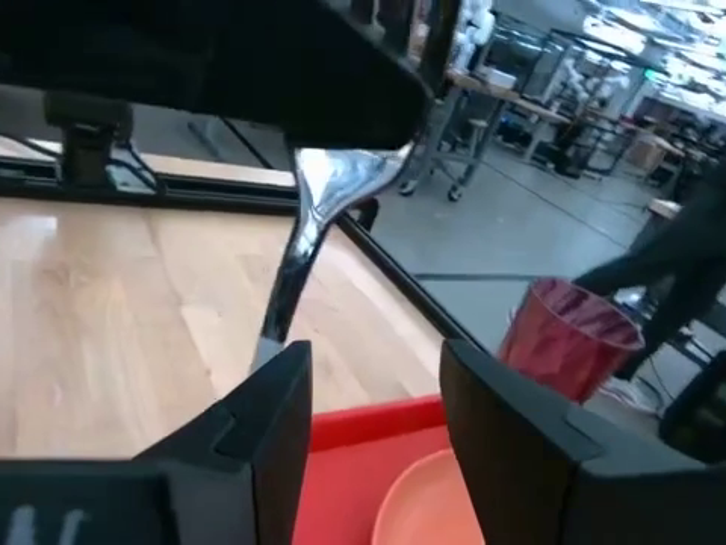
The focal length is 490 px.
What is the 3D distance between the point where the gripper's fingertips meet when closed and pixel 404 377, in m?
0.41

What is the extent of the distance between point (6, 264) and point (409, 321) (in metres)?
0.43

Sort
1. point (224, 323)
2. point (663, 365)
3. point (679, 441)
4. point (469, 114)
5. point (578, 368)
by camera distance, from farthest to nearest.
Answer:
point (469, 114) > point (663, 365) > point (679, 441) > point (224, 323) > point (578, 368)

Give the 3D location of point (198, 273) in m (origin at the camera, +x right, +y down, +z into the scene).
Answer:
(-0.182, 0.001, 0.527)

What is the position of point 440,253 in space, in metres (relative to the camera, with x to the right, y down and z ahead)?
(0.486, -0.119, 3.141)

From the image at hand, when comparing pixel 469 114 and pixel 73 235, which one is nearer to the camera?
pixel 73 235

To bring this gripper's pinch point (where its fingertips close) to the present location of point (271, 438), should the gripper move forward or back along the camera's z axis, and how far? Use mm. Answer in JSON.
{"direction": "back", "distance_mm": 46}

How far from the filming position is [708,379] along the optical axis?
2.31 meters

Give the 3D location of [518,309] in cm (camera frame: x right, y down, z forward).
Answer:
(12.6, 3.0, 41.0)

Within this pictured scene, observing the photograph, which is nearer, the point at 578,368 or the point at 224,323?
the point at 578,368

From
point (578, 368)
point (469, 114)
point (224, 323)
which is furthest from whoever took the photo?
point (469, 114)

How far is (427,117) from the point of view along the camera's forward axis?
8.4 cm

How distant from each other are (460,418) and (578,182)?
6501 millimetres

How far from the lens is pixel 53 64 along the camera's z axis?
0.254 ft

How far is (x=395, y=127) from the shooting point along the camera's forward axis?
84mm

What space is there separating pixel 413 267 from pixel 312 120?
2.74 meters

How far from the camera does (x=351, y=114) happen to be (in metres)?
0.08

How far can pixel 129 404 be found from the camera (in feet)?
1.15

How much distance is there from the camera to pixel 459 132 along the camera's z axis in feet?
13.50

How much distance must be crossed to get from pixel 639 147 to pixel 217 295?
243.38 inches

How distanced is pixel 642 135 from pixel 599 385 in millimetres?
6139

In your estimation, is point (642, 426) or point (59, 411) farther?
point (642, 426)

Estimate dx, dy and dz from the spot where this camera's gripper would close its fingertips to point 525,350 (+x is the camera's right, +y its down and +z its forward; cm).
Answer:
(12.4, 4.2, 28.2)

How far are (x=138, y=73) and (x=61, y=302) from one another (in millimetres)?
408

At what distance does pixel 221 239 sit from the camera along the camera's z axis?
23.89 inches

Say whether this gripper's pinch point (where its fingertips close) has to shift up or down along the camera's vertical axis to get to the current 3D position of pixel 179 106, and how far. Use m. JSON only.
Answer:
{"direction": "up", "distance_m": 0.048}

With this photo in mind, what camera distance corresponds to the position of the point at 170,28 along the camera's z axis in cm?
7.7
